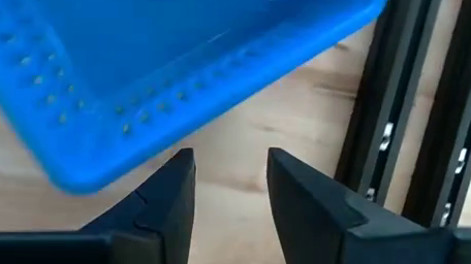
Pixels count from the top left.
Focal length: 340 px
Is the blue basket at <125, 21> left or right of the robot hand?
left
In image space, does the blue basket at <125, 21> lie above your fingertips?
yes
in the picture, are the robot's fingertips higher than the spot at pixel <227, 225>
yes
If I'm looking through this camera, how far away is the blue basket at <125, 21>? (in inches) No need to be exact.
6 in
